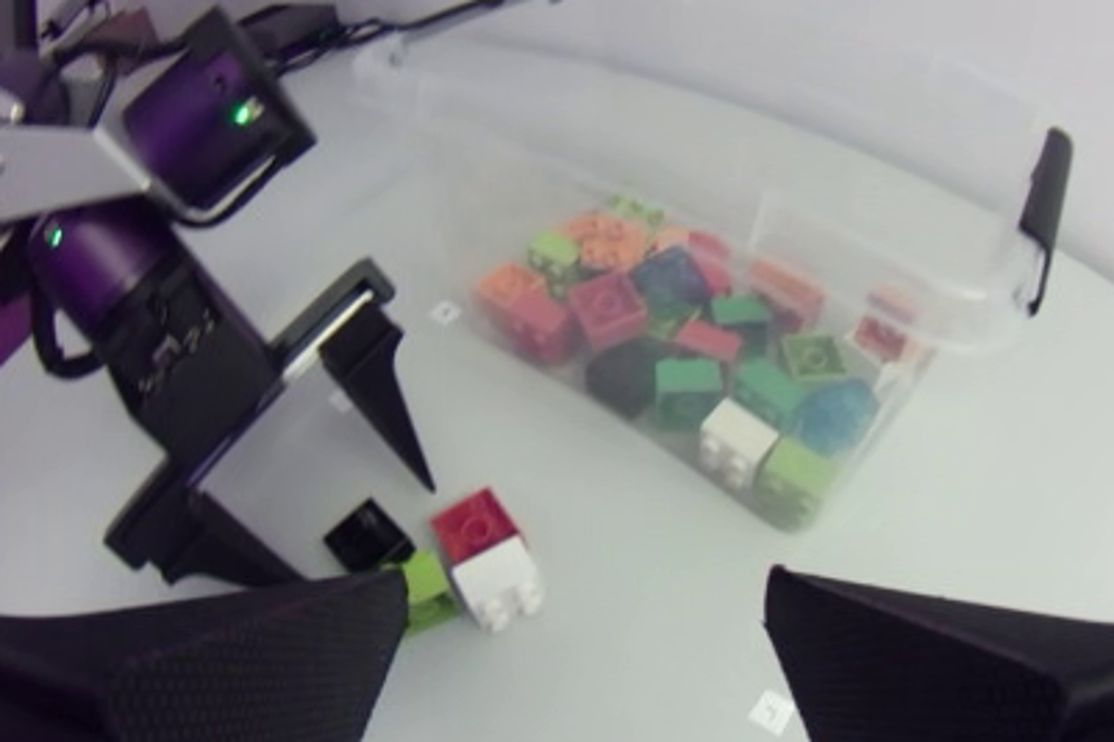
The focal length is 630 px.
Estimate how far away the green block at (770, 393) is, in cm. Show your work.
True span ≈ 2.6 cm
Opposite edges: (738, 372), (796, 410)
Apparent span = √((796 - 738)² + (410 - 372)²) = 69 px
Depth = focal length · true span / apparent span = 630 · 2.6 / 69 = 23.7 cm
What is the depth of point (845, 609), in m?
0.078
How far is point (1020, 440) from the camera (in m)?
0.313
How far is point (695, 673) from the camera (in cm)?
25.2
